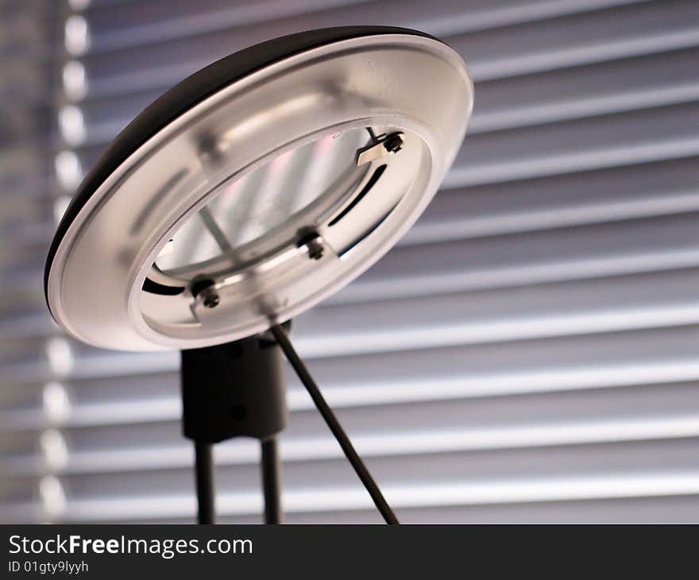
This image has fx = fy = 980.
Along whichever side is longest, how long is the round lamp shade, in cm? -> ~13.0 cm
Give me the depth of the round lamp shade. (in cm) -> ~27.5 cm
